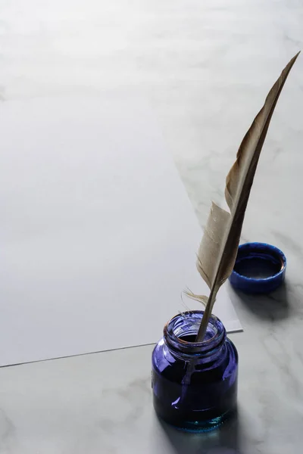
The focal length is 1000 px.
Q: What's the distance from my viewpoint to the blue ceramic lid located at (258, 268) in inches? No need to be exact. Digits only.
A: 28
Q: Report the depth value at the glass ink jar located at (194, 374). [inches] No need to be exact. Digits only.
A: 22
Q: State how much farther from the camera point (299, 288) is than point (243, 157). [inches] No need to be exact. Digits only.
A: 6
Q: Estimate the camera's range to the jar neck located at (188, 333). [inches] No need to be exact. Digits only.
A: 23
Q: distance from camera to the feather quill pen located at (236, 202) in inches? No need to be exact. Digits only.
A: 22
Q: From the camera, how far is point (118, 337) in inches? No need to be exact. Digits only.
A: 26
